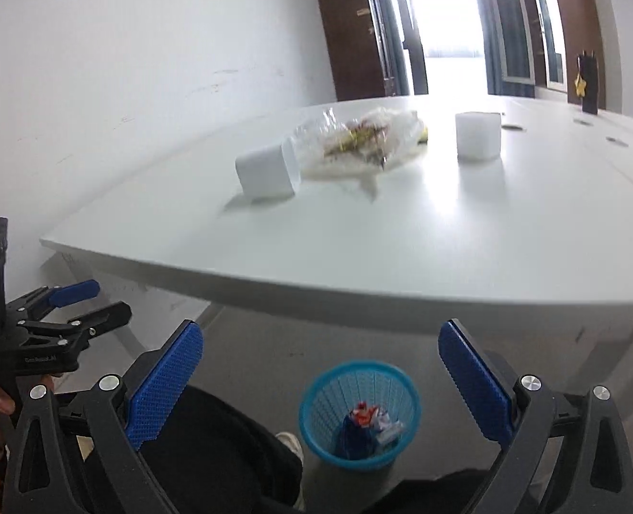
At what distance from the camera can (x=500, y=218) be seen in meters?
0.214

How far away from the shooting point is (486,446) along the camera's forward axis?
1.960ft

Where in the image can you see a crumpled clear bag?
(361, 142)

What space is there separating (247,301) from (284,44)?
1950mm

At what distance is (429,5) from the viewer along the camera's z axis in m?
2.303

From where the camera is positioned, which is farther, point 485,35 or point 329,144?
point 485,35

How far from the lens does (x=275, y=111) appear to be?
158.9cm

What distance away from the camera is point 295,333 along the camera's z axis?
3.728 feet

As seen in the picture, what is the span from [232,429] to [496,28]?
3.711 m

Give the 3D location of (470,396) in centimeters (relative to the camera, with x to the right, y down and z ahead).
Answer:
(5.1, 4.8, 8.1)

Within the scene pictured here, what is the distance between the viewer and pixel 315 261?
0.217 m

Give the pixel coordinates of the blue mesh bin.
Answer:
(359, 415)

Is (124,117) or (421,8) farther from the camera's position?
(421,8)

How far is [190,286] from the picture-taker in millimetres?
256

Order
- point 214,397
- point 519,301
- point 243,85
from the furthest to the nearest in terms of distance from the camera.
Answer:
1. point 243,85
2. point 214,397
3. point 519,301

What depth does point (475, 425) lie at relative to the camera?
2.182ft

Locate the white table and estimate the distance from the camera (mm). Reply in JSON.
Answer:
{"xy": [490, 236], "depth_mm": 197}

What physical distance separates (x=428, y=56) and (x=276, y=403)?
12.303 ft

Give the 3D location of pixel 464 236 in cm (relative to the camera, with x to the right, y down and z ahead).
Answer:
(11.3, -1.5, 20.5)

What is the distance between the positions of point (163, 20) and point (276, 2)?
1.026 m
